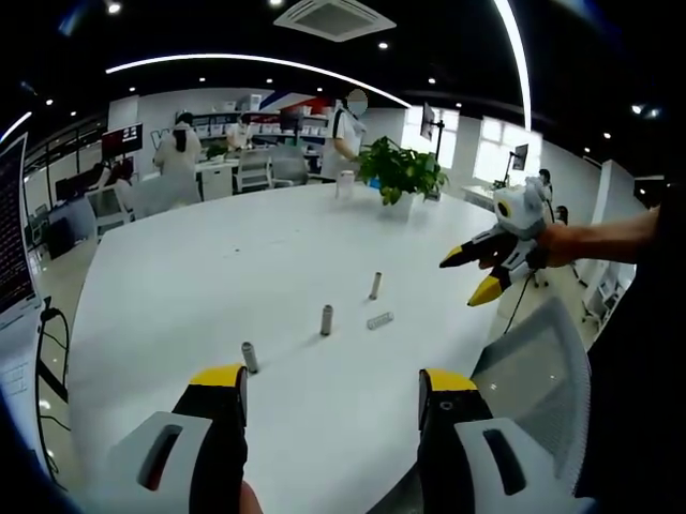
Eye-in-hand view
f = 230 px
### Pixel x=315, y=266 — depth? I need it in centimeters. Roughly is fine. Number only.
53

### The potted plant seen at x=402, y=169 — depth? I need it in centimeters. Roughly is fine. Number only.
77

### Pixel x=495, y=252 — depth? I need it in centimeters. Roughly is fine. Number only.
29

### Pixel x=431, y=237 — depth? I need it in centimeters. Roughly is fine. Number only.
79

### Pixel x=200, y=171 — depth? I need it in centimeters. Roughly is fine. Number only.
231

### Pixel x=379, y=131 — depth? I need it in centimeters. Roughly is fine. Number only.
572

